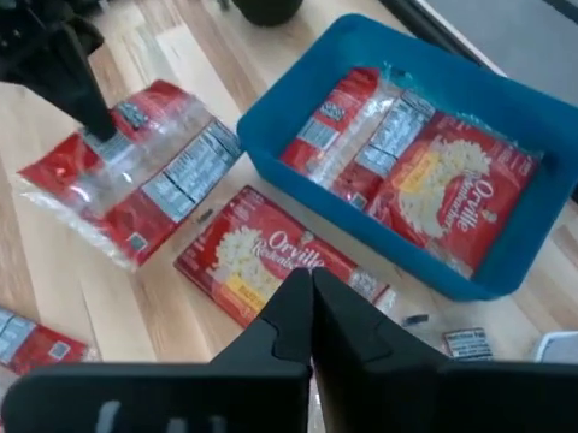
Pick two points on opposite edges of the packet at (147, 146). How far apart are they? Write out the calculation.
Actual span ≈ 14.4 cm
Opposite edges: (72, 226), (194, 98)
Span in the image = √((194 - 72)² + (226 - 98)²) = 177 px
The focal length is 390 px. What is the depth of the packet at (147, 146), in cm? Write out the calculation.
Depth = focal length × actual span / span in the image = 390 × 14.4 / 177 = 31.7 cm
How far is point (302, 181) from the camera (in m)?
0.31
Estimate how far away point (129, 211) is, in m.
0.30
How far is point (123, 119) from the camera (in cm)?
30.6
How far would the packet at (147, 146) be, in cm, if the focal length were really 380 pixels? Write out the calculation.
Depth = focal length × actual span / span in the image = 380 × 14.4 / 177 = 30.9 cm
